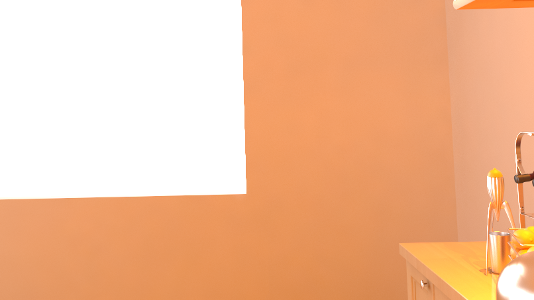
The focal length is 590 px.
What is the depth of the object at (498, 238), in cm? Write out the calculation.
Edges: (499, 170), (497, 274)
Physical span ≈ 29.1 cm
Span in the image = √((499 − 497)² + (274 − 170)²) = 104 px
Distance = focal length × physical span / span in the image = 590 × 29.1 / 104 = 165.1 cm
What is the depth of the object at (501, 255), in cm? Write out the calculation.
Edges: (498, 231), (499, 274)
Physical span ≈ 11.9 cm
Span in the image = √((499 − 498)² + (274 − 231)²) = 43 px
Distance = focal length × physical span / span in the image = 590 × 11.9 / 43 = 163.3 cm
